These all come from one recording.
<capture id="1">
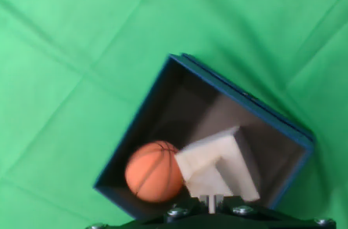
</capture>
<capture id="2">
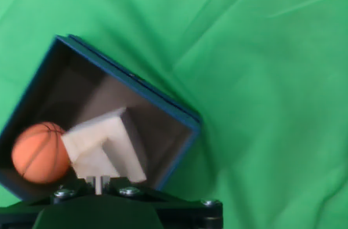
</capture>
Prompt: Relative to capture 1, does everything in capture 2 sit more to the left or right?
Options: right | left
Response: left

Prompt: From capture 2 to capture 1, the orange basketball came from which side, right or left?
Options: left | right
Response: left

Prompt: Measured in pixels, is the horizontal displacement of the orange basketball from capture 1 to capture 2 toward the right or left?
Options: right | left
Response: left

